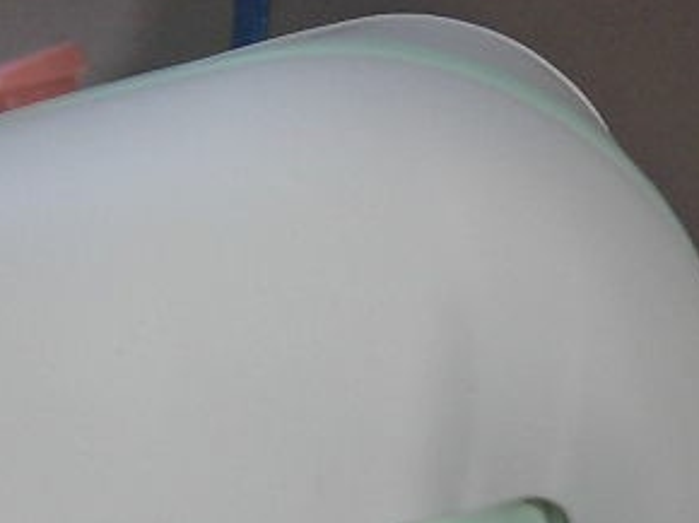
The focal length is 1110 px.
Input: Tell me how far it is between point (490,328) and point (3,288). I need it in cm. Roughly is fine. Write numbers in words.
Output: Six centimetres
Input: How far does point (415,379) lie from the point of view of this shot? I need it in cm. Roughly is fine. Write numbers in words.
Output: Thirteen centimetres
Input: depth of point (490,328)
I need it in cm. Roughly is fine. Write numbers in words.
Output: Thirteen centimetres
Input: camera to point (432,213) distance pls
I need it in cm. Roughly is fine. Write numbers in words.
Output: Thirteen centimetres
